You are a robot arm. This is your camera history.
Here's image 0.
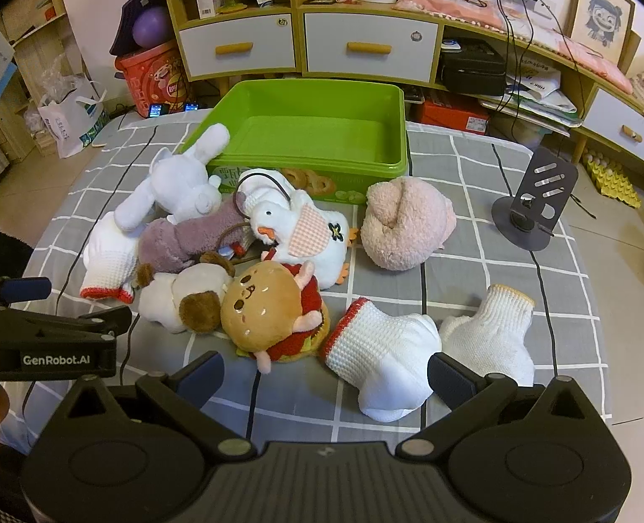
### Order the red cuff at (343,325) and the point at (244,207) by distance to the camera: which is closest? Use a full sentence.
In the comparison between the red cuff at (343,325) and the point at (244,207), the closer to the camera is the red cuff at (343,325).

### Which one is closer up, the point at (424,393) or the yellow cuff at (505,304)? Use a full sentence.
Checking the point at (424,393) against the yellow cuff at (505,304), the one with less depth is the point at (424,393).

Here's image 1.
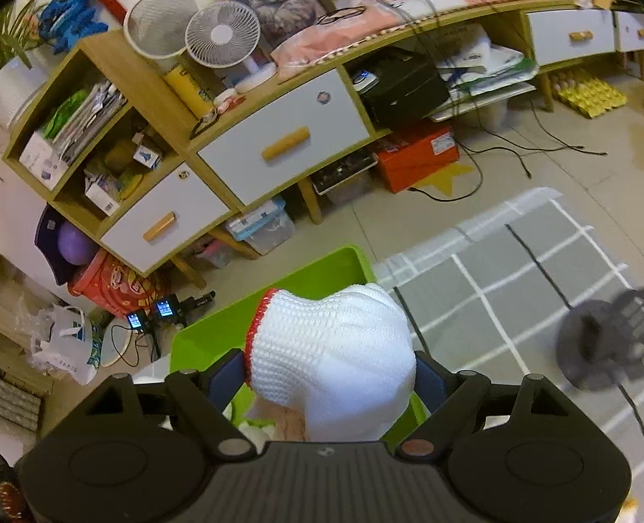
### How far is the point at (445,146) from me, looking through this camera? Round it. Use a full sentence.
The distance from the camera to the point at (445,146) comes out to 78 cm.

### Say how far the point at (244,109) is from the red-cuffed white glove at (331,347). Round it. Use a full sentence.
Taking depth into account, the point at (244,109) and the red-cuffed white glove at (331,347) are 67 cm apart.

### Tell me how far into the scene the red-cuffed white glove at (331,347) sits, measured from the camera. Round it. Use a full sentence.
The scene depth at the red-cuffed white glove at (331,347) is 11 cm.

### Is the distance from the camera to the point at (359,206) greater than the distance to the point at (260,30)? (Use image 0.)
Nope.

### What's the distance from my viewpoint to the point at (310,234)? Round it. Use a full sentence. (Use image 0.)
The scene depth at the point at (310,234) is 27 cm.

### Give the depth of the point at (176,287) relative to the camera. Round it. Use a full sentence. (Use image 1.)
Along the camera's viewing axis, the point at (176,287) is 112 cm out.

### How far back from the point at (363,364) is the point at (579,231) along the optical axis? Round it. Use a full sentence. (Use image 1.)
The depth offset of the point at (579,231) relative to the point at (363,364) is 14 cm.

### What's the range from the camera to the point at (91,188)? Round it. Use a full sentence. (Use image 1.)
The distance between the lens and the point at (91,188) is 65 cm.

